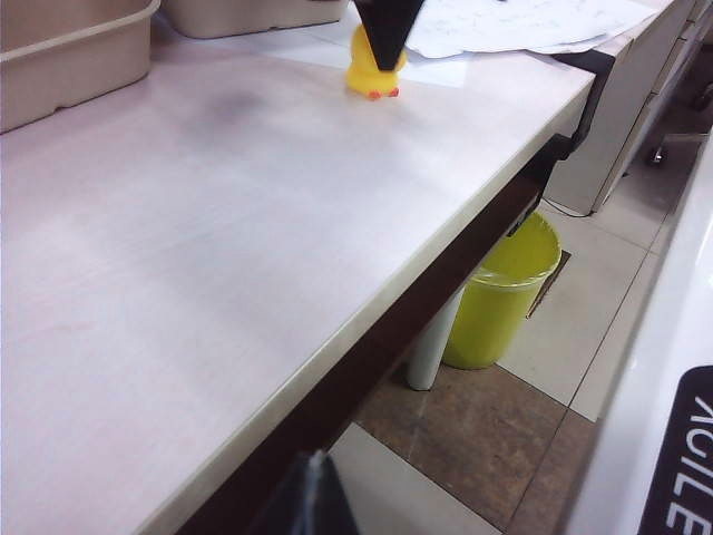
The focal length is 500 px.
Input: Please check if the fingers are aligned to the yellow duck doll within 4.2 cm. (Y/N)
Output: Y
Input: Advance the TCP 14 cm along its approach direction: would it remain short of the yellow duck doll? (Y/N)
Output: Y
